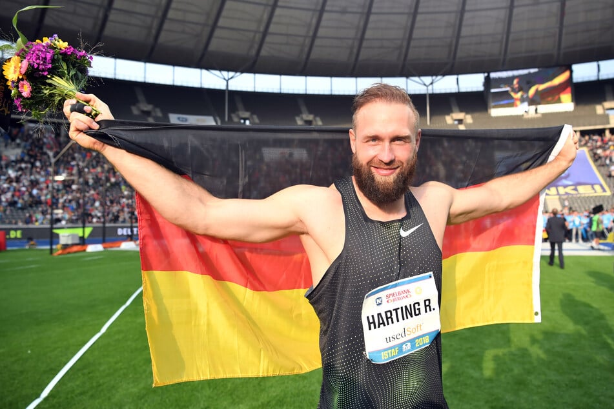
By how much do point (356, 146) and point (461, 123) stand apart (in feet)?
126

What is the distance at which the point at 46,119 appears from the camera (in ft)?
7.41

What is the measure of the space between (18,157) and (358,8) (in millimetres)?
25886

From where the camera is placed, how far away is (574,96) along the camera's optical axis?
35.6m

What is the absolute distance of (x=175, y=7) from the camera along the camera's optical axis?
24.1 metres

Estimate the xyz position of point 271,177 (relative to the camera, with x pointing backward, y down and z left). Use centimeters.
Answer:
(-253, -17, 22)

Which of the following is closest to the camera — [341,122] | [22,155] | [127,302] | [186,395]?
[186,395]

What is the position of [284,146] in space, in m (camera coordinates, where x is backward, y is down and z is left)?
(-2.52, -0.37, 0.14)

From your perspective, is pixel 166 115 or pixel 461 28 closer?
pixel 461 28

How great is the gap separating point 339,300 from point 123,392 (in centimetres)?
366

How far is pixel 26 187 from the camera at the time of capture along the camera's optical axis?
26922 millimetres

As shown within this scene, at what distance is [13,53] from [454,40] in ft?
105

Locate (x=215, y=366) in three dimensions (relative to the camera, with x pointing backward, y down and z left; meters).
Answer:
(-2.44, 0.99, 0.56)

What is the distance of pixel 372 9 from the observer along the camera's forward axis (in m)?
26.9

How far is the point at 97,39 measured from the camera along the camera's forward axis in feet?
83.2

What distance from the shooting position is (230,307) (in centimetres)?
250

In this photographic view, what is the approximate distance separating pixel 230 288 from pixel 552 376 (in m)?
4.17

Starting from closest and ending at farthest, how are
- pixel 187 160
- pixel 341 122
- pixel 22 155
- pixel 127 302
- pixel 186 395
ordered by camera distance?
pixel 187 160 → pixel 186 395 → pixel 127 302 → pixel 22 155 → pixel 341 122

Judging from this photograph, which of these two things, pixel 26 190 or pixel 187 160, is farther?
pixel 26 190

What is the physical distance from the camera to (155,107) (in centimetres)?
3384

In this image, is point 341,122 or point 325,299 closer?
point 325,299

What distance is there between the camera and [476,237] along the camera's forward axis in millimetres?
3021

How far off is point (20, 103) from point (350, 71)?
33.3 meters
